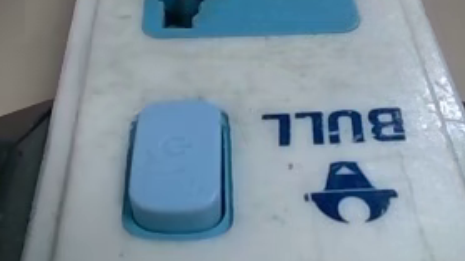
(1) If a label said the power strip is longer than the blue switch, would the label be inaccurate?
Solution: no
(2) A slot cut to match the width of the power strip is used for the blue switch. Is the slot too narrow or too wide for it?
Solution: too wide
